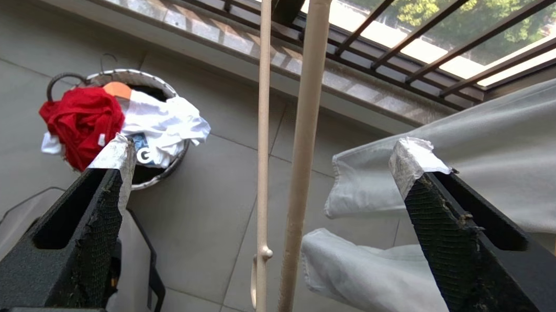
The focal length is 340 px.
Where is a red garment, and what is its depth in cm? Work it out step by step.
Position in the image: (86, 115)
Edges: (58, 140), (118, 103)
Span in the image = sqrt((118 - 58)^2 + (140 - 103)^2) = 70 px
Actual span ≈ 17.7 cm
Distance from the camera = focal length * actual span / span in the image = 340 * 17.7 / 70 = 86.0 cm
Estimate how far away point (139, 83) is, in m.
1.020
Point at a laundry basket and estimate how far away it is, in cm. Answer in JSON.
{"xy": [148, 175], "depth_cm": 98.0}
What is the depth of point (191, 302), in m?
1.268
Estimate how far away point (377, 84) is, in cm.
113.1
